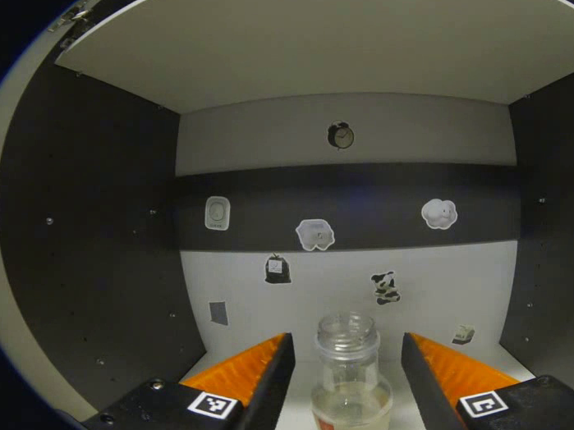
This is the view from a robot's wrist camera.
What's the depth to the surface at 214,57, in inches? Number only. 8.1
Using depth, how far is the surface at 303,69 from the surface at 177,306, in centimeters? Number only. 37.9
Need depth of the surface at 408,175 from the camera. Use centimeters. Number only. 28.6
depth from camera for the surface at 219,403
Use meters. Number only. 0.071
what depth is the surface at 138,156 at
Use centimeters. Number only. 28.0
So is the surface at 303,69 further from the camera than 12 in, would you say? no
